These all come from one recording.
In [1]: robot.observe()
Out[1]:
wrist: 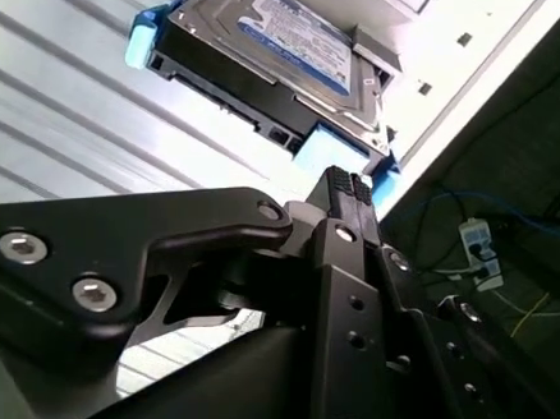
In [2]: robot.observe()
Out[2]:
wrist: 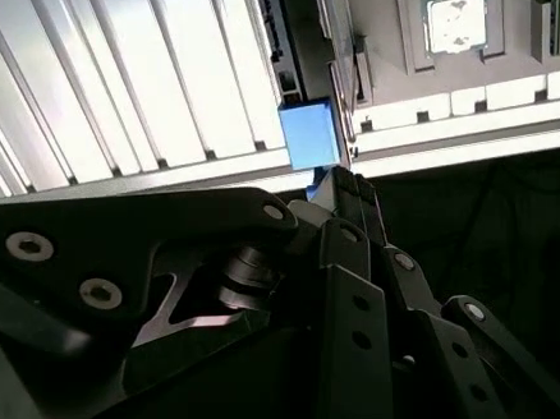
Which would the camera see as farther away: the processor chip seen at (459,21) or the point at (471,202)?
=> point at (471,202)
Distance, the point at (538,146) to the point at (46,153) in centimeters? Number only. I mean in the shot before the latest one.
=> 112.2
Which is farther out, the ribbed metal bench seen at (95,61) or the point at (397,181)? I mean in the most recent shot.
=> point at (397,181)
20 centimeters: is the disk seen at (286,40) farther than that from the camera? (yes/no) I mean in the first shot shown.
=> yes
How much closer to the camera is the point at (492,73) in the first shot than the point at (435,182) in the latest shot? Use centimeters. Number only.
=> 93.2
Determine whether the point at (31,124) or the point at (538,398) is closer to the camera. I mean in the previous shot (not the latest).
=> point at (538,398)
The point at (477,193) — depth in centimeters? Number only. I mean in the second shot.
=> 126.6
